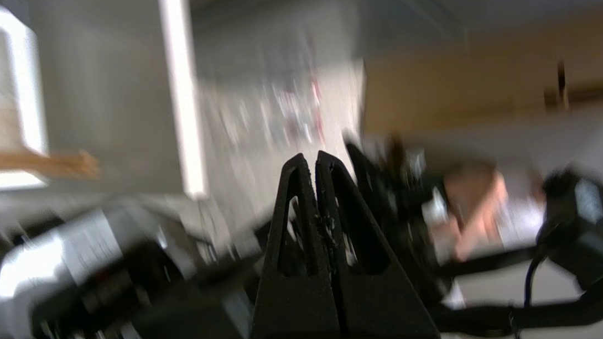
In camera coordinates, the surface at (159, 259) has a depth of 75.3 cm.
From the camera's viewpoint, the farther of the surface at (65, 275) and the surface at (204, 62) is the surface at (204, 62).
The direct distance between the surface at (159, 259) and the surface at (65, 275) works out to 17.2 cm.
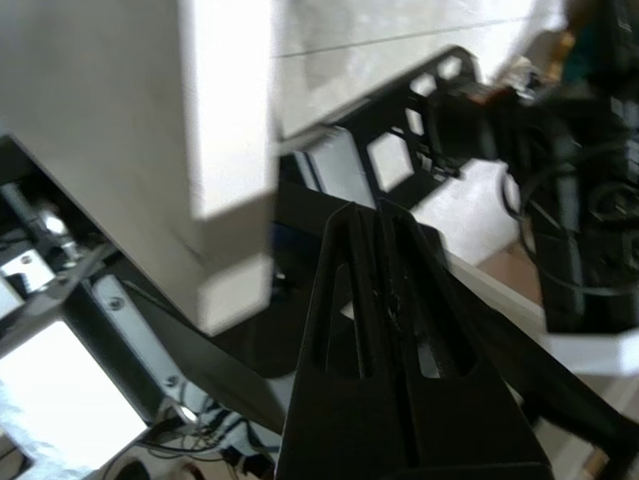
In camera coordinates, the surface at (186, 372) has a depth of 41.9 cm.
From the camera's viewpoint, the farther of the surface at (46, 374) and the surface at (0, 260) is the surface at (0, 260).
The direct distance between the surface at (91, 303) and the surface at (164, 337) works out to 6.4 cm.
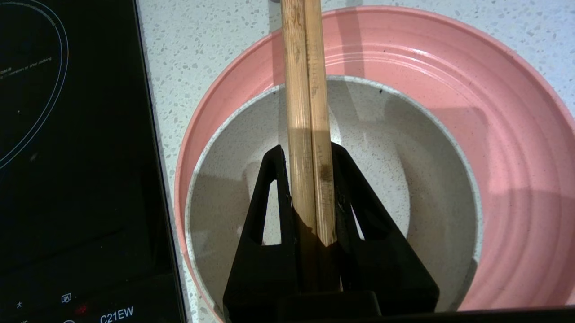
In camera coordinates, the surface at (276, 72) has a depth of 19.5 cm.
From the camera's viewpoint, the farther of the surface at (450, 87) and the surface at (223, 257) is the surface at (450, 87).
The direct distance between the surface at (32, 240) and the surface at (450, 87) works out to 28.6 cm.
